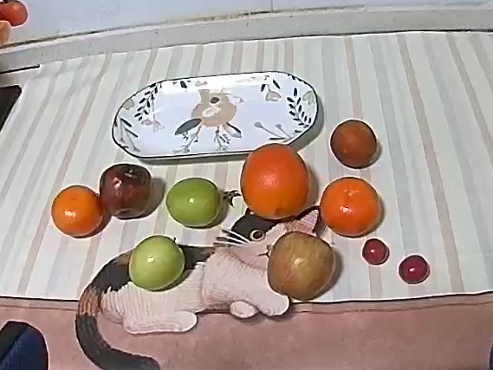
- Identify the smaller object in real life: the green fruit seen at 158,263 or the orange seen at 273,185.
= green fruit
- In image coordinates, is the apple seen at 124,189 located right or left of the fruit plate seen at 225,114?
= left
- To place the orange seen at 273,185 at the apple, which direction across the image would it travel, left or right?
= left
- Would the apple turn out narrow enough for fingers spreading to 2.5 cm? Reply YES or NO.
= NO
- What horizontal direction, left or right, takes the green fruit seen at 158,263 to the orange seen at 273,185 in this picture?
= right
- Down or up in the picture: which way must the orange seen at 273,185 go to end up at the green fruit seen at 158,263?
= down
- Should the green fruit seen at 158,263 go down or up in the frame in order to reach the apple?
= up
